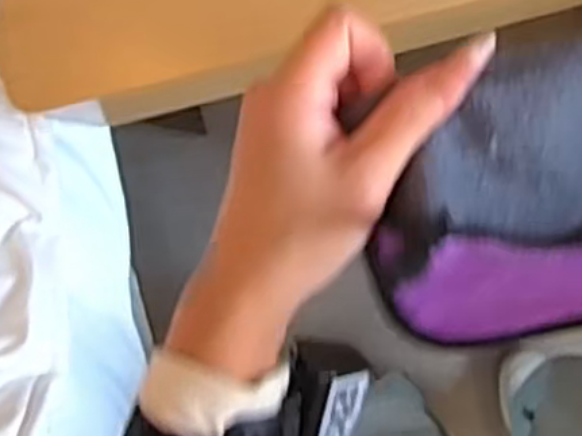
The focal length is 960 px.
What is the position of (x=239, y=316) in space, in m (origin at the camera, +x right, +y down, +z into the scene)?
(-0.018, 0.035, 0.340)

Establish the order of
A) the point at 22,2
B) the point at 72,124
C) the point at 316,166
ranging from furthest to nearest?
the point at 72,124 → the point at 22,2 → the point at 316,166

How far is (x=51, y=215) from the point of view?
2.238 ft

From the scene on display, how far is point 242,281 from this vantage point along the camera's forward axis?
34.0cm

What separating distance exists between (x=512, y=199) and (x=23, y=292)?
15.69 inches

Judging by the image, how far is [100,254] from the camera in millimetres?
880

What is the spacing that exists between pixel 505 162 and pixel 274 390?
12.3cm

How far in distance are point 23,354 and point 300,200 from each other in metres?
0.38

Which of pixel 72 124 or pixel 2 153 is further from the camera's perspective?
pixel 72 124

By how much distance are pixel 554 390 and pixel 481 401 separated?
0.46 m

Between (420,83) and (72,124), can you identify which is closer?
(420,83)

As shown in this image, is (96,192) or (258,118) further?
(96,192)

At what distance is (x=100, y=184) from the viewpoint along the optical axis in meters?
0.88

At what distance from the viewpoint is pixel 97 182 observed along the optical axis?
87.2cm

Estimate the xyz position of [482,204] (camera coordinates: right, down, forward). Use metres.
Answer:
(0.073, -0.005, 0.360)

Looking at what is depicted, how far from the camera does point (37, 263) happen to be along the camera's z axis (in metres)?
0.67

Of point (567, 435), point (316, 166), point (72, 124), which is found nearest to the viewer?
point (316, 166)

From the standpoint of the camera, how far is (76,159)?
2.761 ft

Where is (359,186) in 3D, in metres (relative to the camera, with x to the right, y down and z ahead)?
(0.024, -0.011, 0.339)

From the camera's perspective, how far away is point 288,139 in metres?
0.34

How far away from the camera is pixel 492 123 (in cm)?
35.6

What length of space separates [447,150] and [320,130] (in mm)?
51

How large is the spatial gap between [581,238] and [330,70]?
0.430 ft
